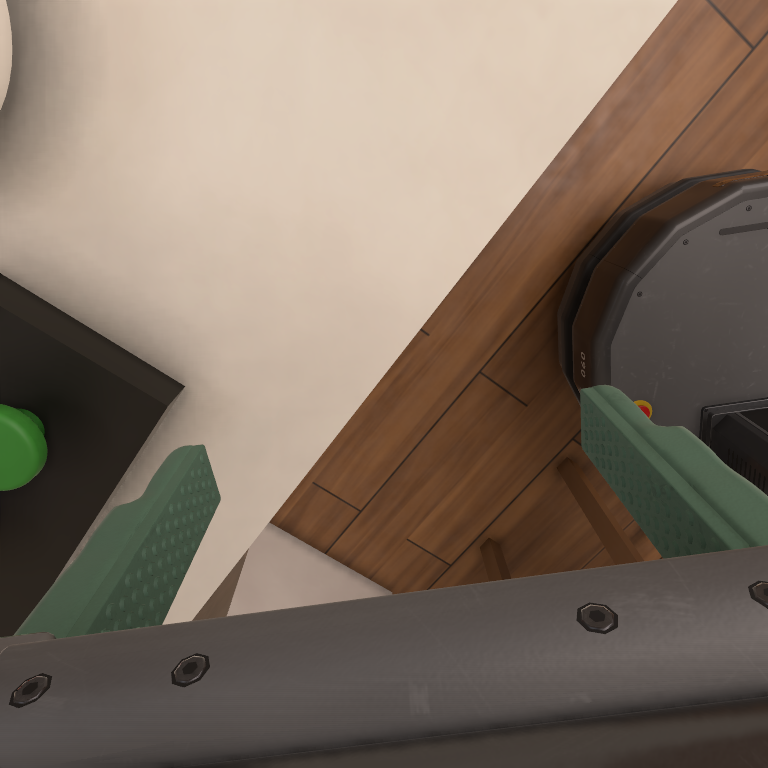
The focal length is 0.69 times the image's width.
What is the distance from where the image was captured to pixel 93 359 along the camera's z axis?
13.57 inches

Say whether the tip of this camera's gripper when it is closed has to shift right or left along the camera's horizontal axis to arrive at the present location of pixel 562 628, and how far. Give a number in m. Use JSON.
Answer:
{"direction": "right", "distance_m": 0.018}

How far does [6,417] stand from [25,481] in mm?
43

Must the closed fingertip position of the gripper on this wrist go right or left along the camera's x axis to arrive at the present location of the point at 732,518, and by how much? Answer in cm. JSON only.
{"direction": "right", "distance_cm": 5.8}

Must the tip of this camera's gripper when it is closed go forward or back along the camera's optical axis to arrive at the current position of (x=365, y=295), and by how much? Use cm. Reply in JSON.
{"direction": "forward", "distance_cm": 20.3}

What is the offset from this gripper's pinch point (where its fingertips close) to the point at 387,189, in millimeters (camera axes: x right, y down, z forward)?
(-1, -141, 178)

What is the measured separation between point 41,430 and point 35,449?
0.033 metres

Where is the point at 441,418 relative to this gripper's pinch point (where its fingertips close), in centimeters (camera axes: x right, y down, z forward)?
(12.6, 5.9, 105.7)

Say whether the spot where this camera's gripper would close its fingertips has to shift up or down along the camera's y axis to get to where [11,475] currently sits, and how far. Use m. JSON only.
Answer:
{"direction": "down", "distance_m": 0.038}

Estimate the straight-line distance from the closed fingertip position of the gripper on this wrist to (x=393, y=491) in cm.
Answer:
115.1

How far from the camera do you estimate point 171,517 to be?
0.134 metres

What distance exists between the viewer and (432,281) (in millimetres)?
363

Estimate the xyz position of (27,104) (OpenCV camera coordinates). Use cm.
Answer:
(-21.0, -16.5, 32.0)

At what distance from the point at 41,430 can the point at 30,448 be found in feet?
0.113

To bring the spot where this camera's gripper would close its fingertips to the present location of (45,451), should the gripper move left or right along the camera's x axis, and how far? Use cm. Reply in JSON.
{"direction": "left", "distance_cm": 21.4}

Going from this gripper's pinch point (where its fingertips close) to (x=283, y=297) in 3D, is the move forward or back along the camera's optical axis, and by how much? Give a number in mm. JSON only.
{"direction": "forward", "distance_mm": 202}

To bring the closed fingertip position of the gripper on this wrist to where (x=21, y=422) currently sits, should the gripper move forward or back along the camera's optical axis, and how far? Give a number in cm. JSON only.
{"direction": "forward", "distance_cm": 16.2}

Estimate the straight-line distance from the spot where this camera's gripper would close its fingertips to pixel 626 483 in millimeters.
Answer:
64

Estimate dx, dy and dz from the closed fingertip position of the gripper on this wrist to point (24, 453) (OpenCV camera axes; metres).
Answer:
(-0.220, 0.023, 0.164)

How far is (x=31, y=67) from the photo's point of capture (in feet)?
1.026
